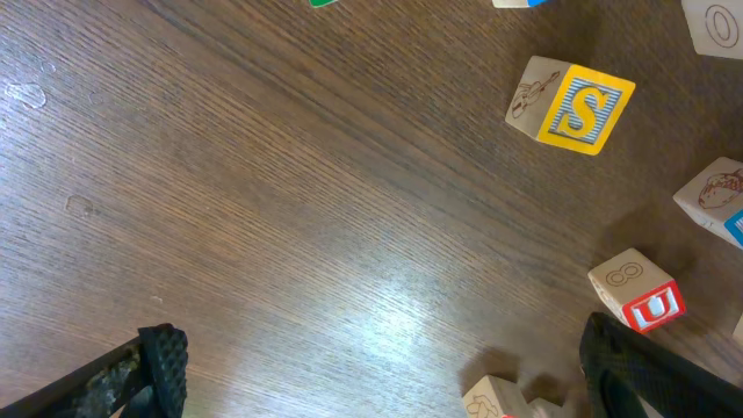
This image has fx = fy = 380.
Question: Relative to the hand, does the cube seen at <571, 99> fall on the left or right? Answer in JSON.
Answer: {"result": "right"}

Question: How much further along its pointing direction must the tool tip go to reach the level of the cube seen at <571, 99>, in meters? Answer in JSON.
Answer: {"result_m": 0.076}

